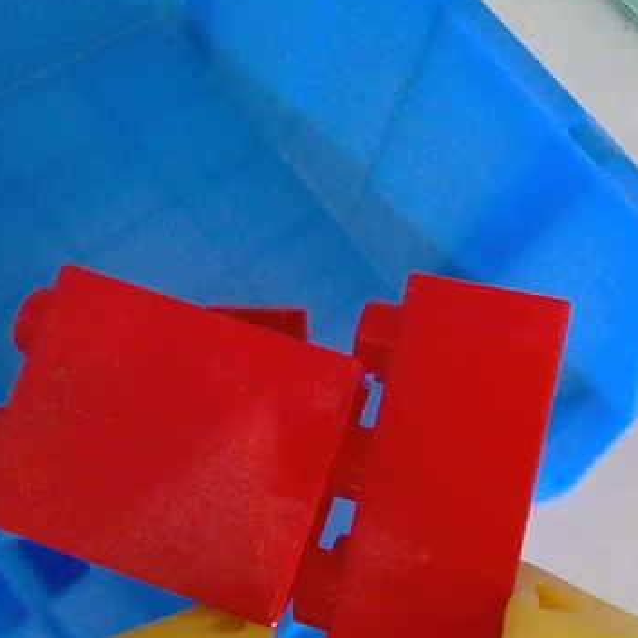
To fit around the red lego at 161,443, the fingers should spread 0.036 meters.
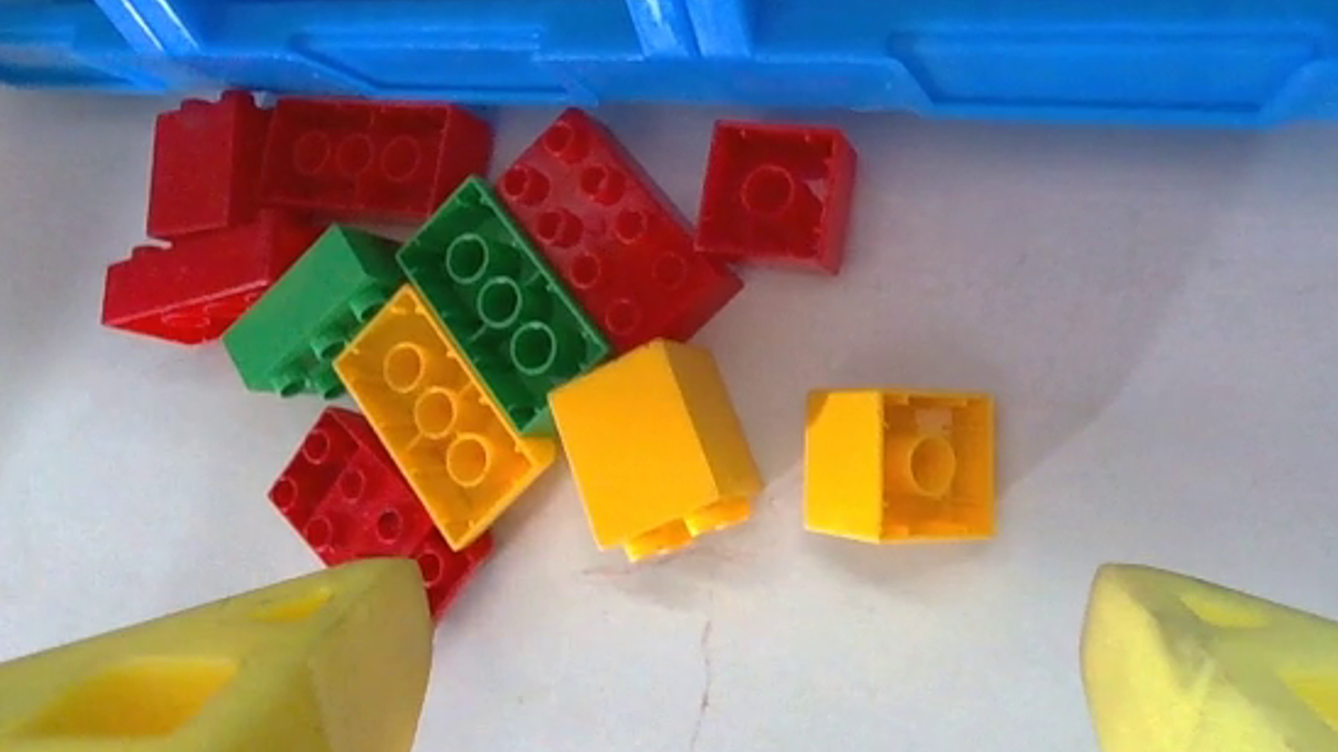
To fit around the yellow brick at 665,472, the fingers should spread 0.040 meters.
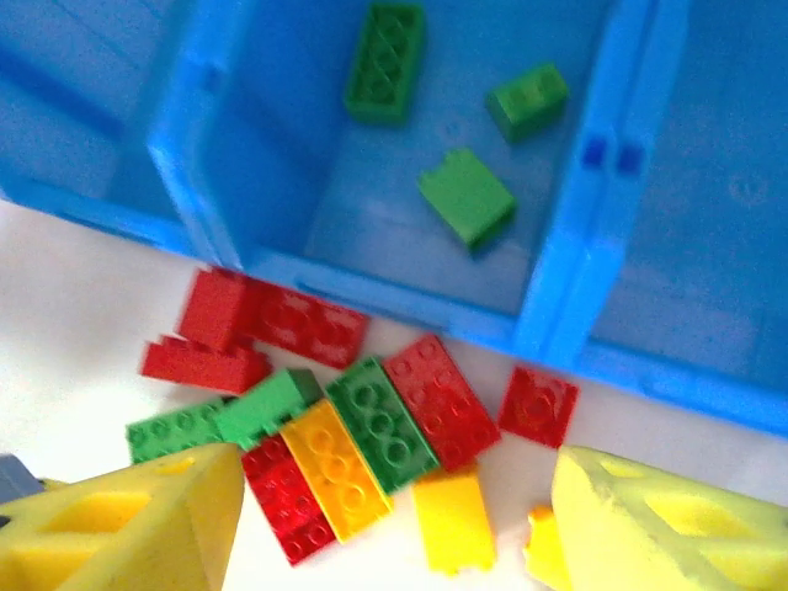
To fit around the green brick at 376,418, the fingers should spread 0.029 meters.
